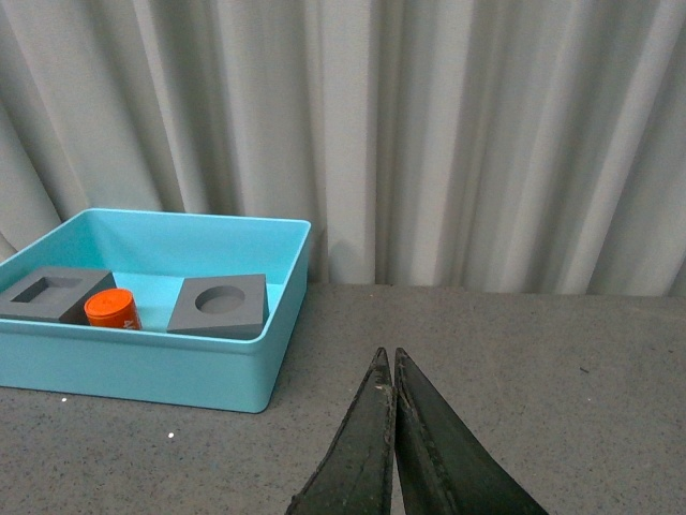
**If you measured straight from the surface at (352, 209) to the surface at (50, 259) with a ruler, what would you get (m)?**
Straight line: 0.380 metres.

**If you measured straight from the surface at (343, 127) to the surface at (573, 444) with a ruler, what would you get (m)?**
Straight line: 0.406 metres.

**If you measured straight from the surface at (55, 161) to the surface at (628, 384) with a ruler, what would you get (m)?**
Straight line: 0.742 metres.

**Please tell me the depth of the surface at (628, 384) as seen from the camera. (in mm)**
Approximately 448 millimetres.

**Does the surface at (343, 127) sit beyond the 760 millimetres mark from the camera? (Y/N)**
N

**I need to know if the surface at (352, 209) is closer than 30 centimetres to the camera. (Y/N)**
N

